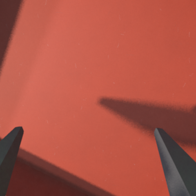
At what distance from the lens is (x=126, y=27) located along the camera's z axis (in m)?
0.12

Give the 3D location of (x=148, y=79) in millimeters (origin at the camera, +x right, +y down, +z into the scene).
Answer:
(42, -15, 138)

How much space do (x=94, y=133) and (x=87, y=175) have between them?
0.184 feet

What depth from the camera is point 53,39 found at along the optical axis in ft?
0.43

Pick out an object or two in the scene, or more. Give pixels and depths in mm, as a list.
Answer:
- tray (94, 90): 145 mm

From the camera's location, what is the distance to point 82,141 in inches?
6.53

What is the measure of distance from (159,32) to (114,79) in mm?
49

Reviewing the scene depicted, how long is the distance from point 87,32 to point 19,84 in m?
0.08

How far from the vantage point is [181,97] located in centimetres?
14.1

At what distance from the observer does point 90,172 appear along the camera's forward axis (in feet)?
0.59

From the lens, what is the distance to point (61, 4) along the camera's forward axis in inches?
4.82

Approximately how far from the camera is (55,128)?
0.16 metres

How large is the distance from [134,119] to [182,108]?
0.04m

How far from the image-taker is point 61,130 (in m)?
0.16

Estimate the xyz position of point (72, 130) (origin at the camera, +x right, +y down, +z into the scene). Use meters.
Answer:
(-0.026, 0.033, 0.162)
